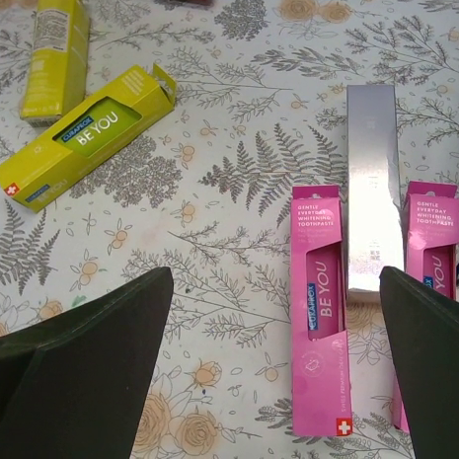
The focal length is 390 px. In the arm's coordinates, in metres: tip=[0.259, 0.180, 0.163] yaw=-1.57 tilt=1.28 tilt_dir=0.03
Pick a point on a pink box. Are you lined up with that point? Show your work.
Pink box: at (322, 301)
Going straight down, the gripper lands at: (294, 325)
Gap right in the image ≈ 0.019 m
Gap up in the image ≈ 0.017 m
Image right, in the arm's axes = (cos(yaw), sin(yaw)) = (cos(-1.57), sin(-1.57)) = (0.001, -1.000)
Image up, in the arm's axes = (-sin(yaw), cos(yaw)) = (1.000, 0.001)
Move = gap right * image right + gap up * image up = 0.019 * (0.001, -1.000) + 0.017 * (1.000, 0.001) = (0.017, -0.019) m
Target = tip + move = (0.259, 0.180) + (0.017, -0.019) = (0.276, 0.161) m
Length of the move = sqrt(0.017^2 + (-0.019)^2) = 0.025 m
Lined up (within 0.02 m)? 0.025 >= 0.02, so no
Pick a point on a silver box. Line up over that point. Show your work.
Silver box: at (373, 202)
Going straight down, the gripper lands at: (294, 325)
Gap right in the image ≈ 0.058 m
Gap up in the image ≈ 0.082 m
Image right, in the arm's axes = (cos(yaw), sin(yaw)) = (cos(-1.57), sin(-1.57)) = (0.001, -1.000)
Image up, in the arm's axes = (-sin(yaw), cos(yaw)) = (1.000, 0.001)
Move = gap right * image right + gap up * image up = 0.058 * (0.001, -1.000) + 0.082 * (1.000, 0.001) = (0.082, -0.058) m
Target = tip + move = (0.259, 0.180) + (0.082, -0.058) = (0.341, 0.122) m
Length of the move = sqrt(0.082^2 + (-0.058)^2) = 0.100 m
Lined up to begin with (within 0.02 m)? 0.100 >= 0.02, so no
